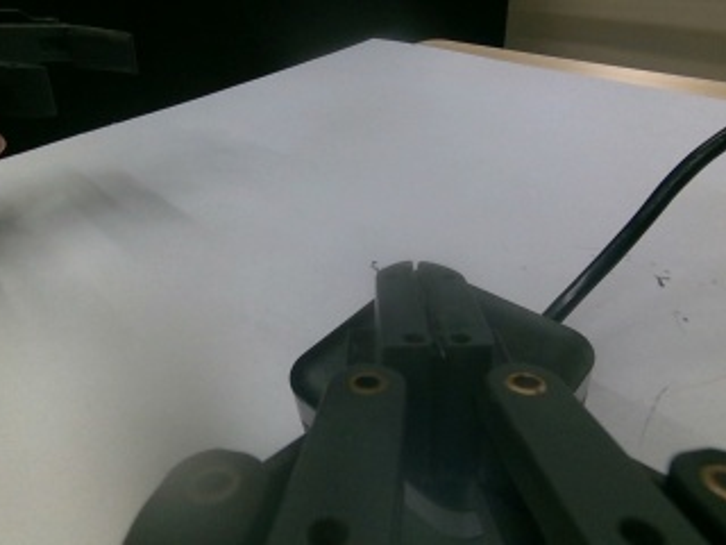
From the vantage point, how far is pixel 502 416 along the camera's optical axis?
63 mm

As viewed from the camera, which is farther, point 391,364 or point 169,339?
point 169,339

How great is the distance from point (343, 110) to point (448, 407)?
1.278 feet

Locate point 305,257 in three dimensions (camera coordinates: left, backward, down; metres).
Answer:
(0.031, -0.265, -0.008)

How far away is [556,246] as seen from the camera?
245 millimetres

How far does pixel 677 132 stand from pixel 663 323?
191mm

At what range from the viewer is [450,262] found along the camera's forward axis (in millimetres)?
246

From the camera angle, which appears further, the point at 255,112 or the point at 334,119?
the point at 255,112

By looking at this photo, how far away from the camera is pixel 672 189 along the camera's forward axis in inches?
6.95

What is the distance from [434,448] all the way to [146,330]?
0.193 meters

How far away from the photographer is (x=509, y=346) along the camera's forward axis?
0.381 ft

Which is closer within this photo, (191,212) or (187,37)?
(191,212)

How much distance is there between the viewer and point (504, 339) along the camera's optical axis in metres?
0.113

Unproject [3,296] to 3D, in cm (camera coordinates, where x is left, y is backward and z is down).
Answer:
(19.8, -27.3, 1.3)

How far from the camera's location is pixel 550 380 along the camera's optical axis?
2.71 inches

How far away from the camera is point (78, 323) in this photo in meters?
0.245

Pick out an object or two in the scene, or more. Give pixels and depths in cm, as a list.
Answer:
- box (543,341): 12.0 cm

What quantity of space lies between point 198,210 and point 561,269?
223 mm
